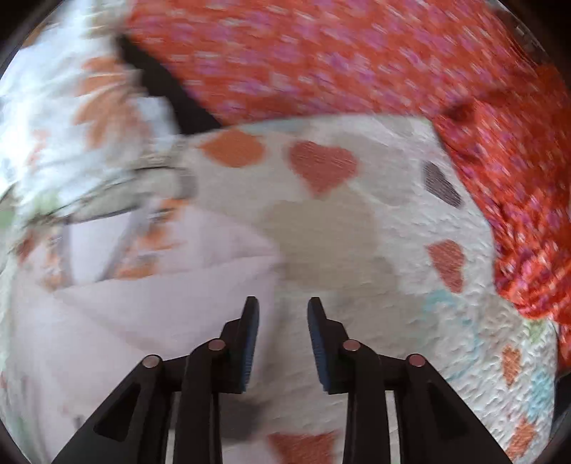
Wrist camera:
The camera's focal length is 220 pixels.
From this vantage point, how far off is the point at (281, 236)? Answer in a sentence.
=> Measured from the camera, the point at (281, 236) is 209 millimeters away.
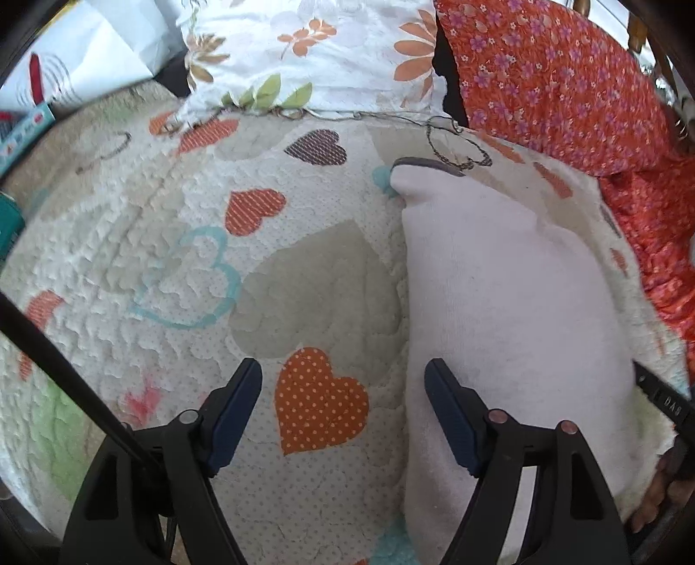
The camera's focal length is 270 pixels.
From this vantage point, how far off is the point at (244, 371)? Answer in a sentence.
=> Measured from the camera, the point at (244, 371) is 98 millimeters away.
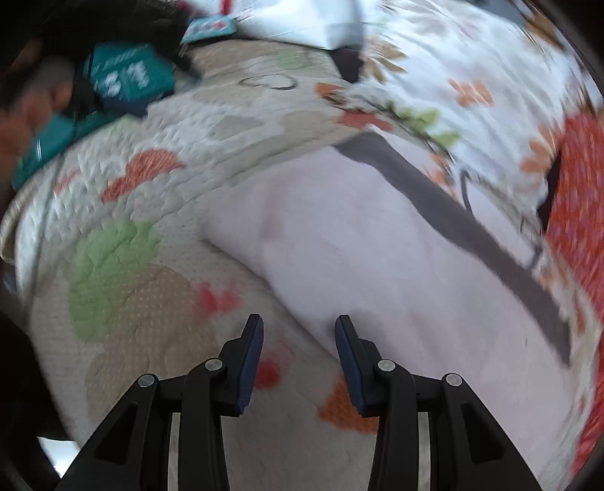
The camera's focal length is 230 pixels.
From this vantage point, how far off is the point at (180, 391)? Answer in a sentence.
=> Measured from the camera, the point at (180, 391) is 65 millimeters away.
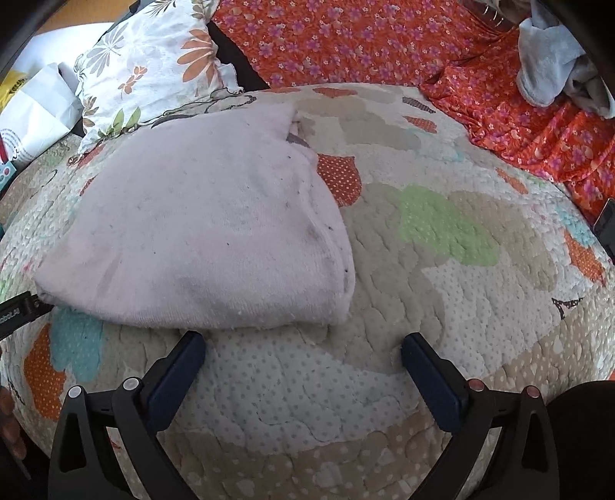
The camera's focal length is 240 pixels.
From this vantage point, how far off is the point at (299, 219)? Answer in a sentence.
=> Measured from the camera, the point at (299, 219) is 108 millimeters away.
